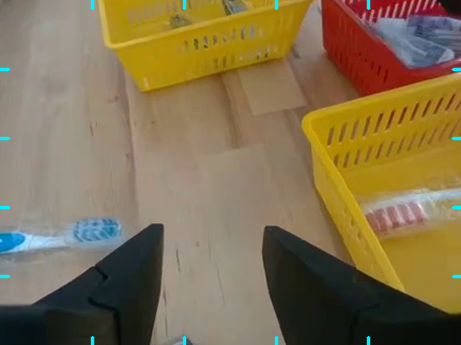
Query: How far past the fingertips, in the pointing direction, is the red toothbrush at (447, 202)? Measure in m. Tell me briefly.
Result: Still 0.067 m.
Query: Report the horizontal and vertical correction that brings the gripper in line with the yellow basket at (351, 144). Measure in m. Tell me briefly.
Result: Correction is 0.084 m right and 0.004 m up.
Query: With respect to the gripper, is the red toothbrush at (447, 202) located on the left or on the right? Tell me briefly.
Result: I'd say right.
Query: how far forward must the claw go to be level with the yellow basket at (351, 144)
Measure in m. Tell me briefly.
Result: About 0.098 m, forward only.
